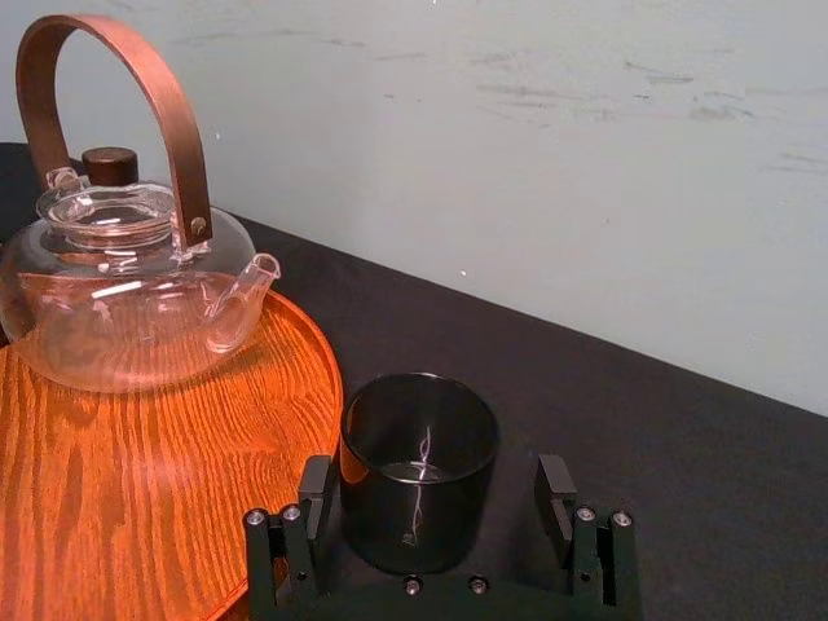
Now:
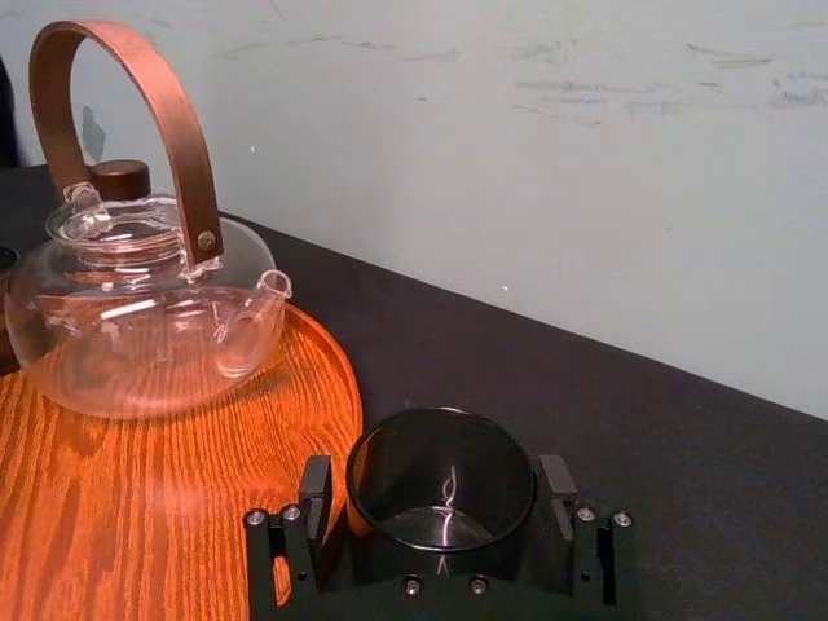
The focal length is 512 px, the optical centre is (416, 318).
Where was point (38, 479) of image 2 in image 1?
[38, 448]
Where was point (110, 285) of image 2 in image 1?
[106, 266]
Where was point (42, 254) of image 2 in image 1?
[29, 234]
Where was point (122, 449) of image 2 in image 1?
[116, 420]
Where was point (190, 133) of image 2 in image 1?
[187, 127]
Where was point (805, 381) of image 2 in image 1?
[718, 352]
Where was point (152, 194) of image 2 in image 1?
[140, 181]
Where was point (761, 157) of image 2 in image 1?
[684, 161]
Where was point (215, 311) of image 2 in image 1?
[203, 291]
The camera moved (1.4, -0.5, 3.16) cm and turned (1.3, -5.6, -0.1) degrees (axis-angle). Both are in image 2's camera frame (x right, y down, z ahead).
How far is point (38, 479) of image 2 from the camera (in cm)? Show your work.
Match in image 1: (38, 448)
Lens distortion: small
With the camera's turn undone = (38, 448) rotated by (-1.3, 5.6, 0.1) degrees = (108, 451)
Parallax in x = 108 - 38 = 70 px
Pixels from centre = 108 - 416 = -308 px
Depth = (focal length × move right - pixels from centre × move ahead) / parallax = (512 × 1.4 - (-308) × 3.16) / 70 = (716.8 - (-973.28)) / 70 = 1690.08 / 70 = 24.1 cm
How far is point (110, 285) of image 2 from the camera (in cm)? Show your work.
Match in image 1: (106, 266)
Lens distortion: small
With the camera's turn undone = (106, 266) rotated by (-1.3, 5.6, 0.1) degrees = (171, 280)
Parallax in x = 171 - 110 = 61 px
Pixels from centre = 171 - 416 = -245 px
Depth = (focal length × move right - pixels from centre × move ahead) / parallax = (512 × 1.4 - (-245) × 3.16) / 61 = (716.8 - (-774.2)) / 61 = 1491 / 61 = 24.4 cm
